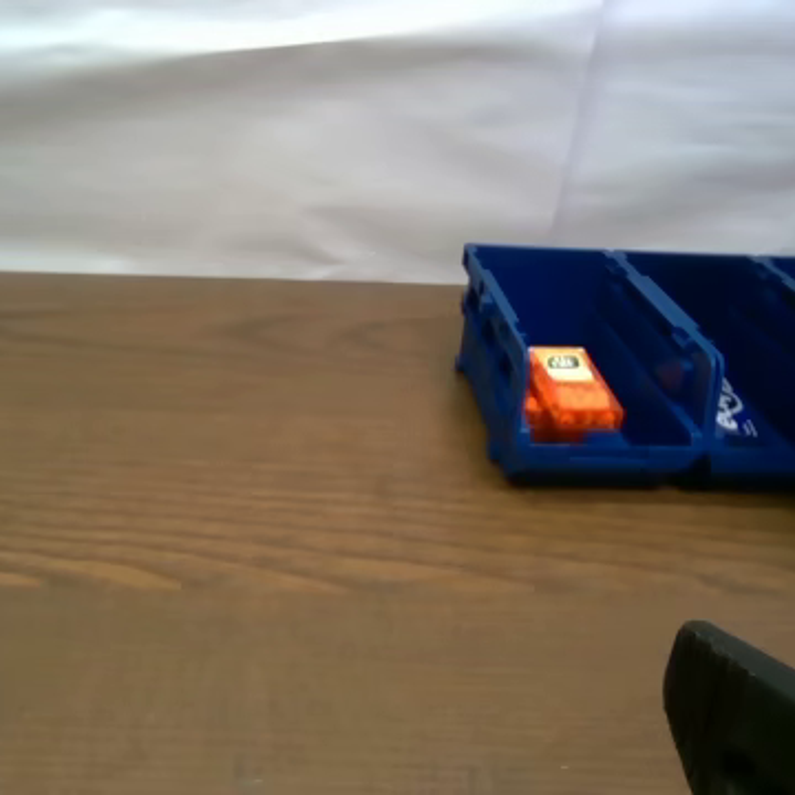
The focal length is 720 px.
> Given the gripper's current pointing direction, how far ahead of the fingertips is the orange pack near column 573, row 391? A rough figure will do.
approx. 11in
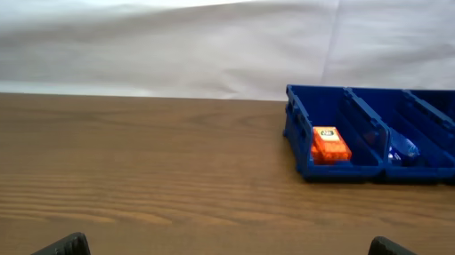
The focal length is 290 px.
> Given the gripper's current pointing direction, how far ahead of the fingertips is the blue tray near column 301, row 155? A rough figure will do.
approx. 11in
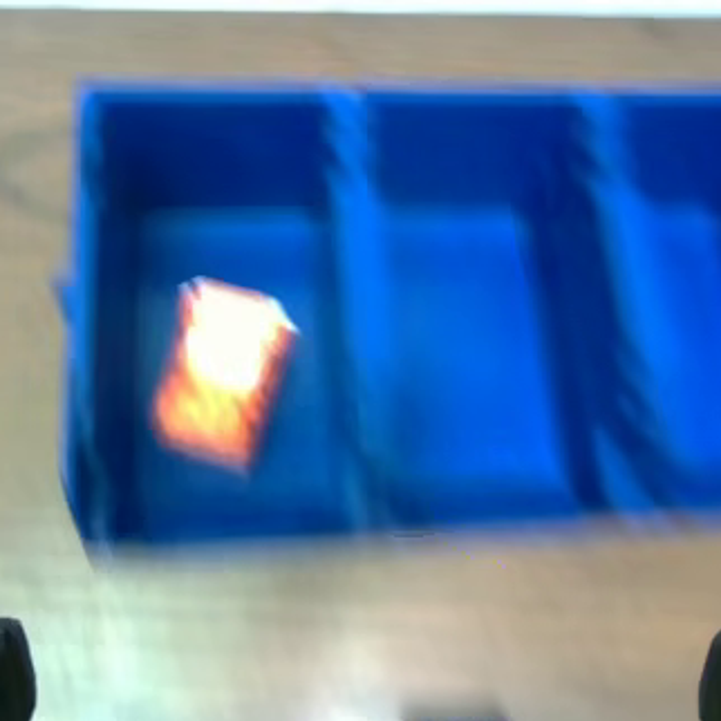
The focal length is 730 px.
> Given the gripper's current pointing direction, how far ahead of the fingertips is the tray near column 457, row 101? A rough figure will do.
approx. 9in
